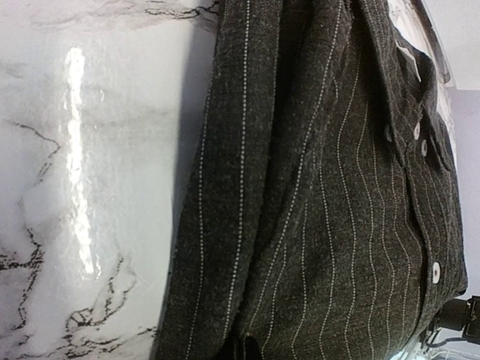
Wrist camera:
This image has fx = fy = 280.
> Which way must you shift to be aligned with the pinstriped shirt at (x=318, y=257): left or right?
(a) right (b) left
a
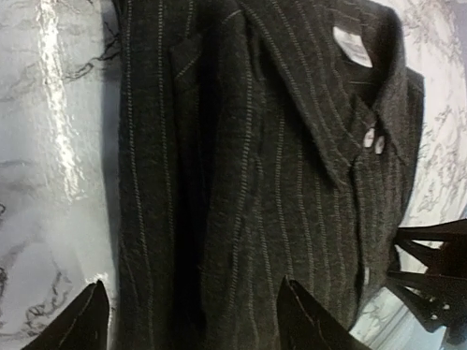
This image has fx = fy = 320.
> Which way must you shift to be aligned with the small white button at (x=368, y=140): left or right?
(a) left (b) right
b
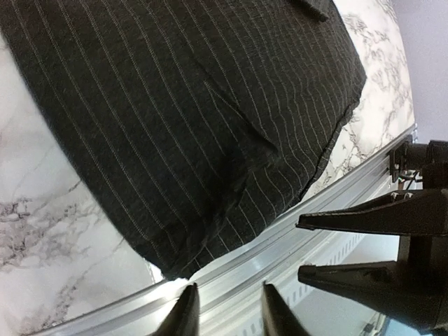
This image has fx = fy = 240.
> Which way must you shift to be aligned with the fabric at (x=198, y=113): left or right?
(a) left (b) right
a
